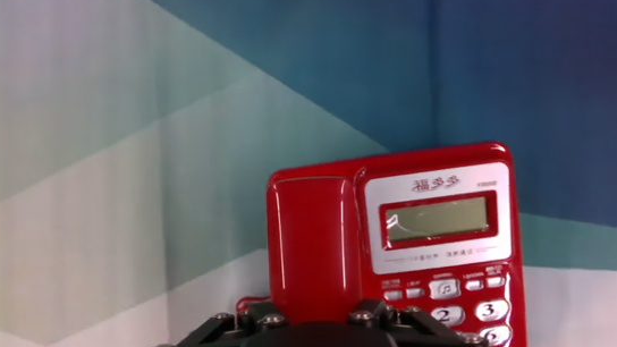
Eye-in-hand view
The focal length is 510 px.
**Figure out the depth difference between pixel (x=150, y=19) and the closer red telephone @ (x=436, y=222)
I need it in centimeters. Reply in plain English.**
6.3 cm.

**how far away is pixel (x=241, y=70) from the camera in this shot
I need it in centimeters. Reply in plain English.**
The camera is 39.9 cm from pixel (x=241, y=70).

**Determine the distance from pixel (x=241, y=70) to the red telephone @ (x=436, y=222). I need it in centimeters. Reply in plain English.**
I'd say 18.7 cm.

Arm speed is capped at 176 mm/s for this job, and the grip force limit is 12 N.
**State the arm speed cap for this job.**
176 mm/s

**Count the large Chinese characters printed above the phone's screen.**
There are three large Chinese characters.

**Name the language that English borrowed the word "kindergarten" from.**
German

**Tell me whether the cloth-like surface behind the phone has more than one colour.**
Yes, it has more than one colour.

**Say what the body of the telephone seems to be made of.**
It seems to be made of glossy plastic.

